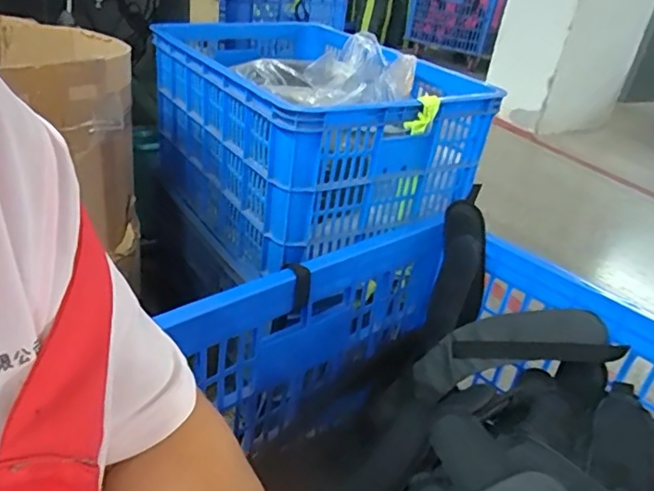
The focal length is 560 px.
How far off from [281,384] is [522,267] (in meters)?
0.38

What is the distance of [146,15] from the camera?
1390 mm

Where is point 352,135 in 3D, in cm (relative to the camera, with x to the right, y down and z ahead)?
(3.5, -15.7, 79.7)

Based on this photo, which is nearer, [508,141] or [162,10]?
[162,10]

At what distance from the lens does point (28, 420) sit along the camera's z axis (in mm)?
194

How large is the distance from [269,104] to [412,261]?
0.36 metres

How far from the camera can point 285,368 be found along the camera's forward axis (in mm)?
770

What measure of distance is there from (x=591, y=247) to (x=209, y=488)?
183.8 cm

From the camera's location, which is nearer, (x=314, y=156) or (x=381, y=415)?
(x=314, y=156)

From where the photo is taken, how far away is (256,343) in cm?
72.0

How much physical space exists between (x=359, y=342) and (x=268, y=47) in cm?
69.6

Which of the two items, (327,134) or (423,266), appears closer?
(327,134)

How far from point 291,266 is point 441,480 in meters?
0.31

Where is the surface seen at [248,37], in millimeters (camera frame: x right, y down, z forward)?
(-174, -457, 1207)

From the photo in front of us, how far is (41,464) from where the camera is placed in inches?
7.40

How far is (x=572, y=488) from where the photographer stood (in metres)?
0.63

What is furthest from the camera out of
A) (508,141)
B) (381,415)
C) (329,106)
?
(508,141)

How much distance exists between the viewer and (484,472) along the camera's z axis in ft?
2.19

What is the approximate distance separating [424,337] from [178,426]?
2.268 feet

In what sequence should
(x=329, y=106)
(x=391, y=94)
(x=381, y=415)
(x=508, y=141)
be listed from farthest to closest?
(x=508, y=141) > (x=381, y=415) > (x=391, y=94) > (x=329, y=106)

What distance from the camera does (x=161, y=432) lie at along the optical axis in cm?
31.4

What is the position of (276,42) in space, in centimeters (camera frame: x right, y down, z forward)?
(-11.2, -45.3, 123.0)

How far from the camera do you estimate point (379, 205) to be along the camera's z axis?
0.88m
